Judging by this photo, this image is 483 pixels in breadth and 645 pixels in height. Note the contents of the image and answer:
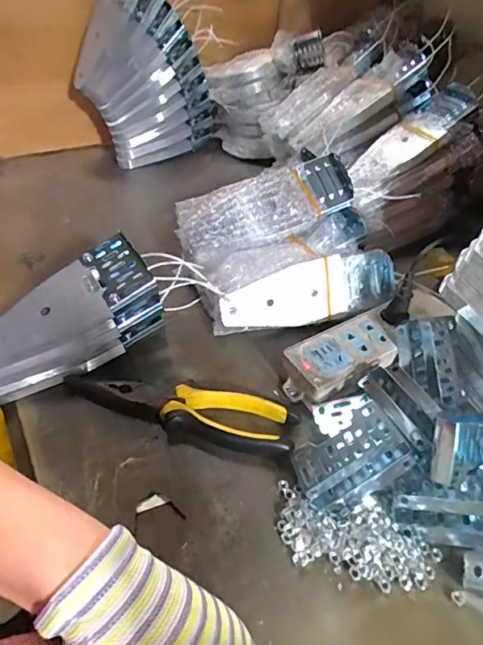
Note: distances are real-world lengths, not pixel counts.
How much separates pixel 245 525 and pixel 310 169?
0.356m

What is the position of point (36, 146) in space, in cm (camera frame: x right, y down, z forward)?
(-31.3, -26.9, 69.4)

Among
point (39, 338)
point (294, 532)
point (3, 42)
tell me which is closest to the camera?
point (294, 532)

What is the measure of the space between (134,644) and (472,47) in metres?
1.018

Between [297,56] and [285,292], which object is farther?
[297,56]

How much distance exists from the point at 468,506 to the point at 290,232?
0.973 ft

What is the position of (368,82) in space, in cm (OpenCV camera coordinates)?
(15.9, -30.1, 56.9)

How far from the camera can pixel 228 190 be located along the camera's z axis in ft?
1.598

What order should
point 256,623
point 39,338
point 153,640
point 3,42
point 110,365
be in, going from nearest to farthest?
point 153,640
point 256,623
point 39,338
point 110,365
point 3,42

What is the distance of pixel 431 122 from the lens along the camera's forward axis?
0.534 m

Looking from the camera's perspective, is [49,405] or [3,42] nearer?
[49,405]

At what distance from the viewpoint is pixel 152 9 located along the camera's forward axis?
57.6 cm

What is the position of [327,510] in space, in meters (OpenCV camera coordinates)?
(0.060, 0.131, 0.318)

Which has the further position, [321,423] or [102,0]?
[102,0]

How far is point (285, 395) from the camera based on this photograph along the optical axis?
397mm

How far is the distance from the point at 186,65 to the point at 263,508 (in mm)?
618

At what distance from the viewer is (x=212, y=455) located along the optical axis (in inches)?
13.91

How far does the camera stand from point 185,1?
24.24 inches

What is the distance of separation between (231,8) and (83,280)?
56.7 cm

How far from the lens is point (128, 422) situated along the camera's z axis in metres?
0.370

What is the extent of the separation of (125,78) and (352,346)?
0.491m

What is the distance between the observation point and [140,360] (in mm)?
420

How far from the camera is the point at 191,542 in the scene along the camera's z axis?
0.995 feet
